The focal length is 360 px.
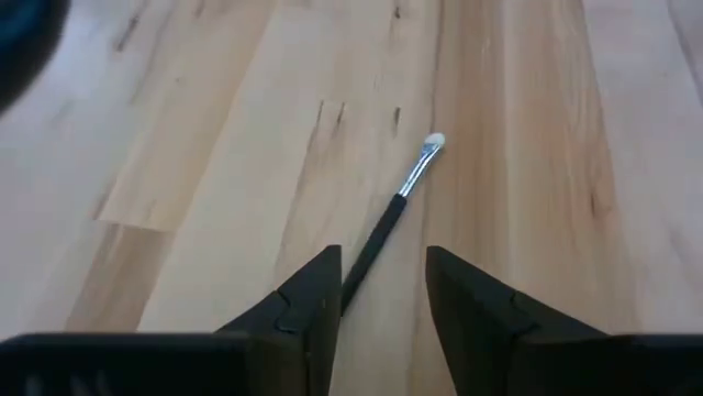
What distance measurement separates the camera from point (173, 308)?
137mm

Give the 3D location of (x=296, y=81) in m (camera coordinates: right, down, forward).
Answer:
(-0.030, -0.063, 0.186)

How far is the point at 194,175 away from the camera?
0.538 feet

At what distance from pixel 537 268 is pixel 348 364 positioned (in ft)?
0.261

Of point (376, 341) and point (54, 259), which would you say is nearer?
point (376, 341)

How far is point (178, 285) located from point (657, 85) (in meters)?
0.237

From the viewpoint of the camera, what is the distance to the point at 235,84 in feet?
0.618

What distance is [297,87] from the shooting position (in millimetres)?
185

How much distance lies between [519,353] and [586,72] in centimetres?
17.5

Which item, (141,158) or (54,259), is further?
(141,158)

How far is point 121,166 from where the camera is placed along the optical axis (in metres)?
0.169

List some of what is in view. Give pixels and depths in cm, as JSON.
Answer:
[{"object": "thin dark brush", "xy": [390, 217], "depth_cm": 14.6}]

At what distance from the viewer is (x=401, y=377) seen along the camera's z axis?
12.2 centimetres

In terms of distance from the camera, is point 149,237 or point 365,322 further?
point 149,237

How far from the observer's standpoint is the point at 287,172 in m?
0.161

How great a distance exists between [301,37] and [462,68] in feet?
0.299

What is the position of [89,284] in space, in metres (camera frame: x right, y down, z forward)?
(-0.108, 0.034, 0.143)

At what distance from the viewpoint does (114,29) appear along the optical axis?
215 millimetres
